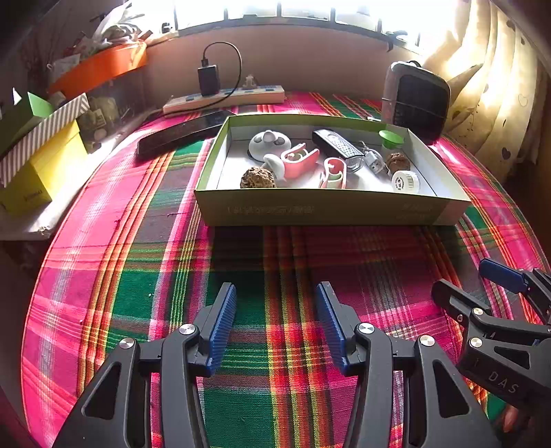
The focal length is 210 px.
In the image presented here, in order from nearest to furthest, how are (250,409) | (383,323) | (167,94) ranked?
(250,409)
(383,323)
(167,94)

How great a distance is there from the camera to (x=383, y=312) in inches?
4.54

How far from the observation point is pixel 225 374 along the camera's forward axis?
94 mm

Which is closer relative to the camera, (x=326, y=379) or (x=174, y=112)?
(x=326, y=379)

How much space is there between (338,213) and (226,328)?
104 millimetres

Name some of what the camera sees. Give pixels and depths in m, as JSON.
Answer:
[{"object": "black remote", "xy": [336, 145], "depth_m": 0.195}, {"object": "charger", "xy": [209, 80], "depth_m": 0.330}, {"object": "bumpy brown nut", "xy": [257, 177], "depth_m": 0.151}, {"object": "shallow green box", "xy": [327, 210], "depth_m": 0.143}, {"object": "white cap", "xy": [405, 181], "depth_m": 0.162}]

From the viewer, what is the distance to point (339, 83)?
0.450 meters

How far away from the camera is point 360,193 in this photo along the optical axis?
130 mm

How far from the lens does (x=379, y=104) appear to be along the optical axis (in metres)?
0.430

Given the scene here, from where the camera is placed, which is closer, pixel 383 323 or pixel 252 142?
pixel 383 323

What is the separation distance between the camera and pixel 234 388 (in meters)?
0.089

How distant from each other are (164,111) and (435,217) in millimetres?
485

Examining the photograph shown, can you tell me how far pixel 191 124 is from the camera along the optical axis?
0.275 metres

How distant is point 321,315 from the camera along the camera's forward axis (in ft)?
0.345

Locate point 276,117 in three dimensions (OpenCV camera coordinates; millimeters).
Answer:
(1, -137, 222)

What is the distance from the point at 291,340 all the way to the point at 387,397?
0.072 m

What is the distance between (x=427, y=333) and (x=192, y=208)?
0.675ft

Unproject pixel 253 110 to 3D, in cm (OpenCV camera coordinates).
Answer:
(-3.8, -22.1, 33.1)
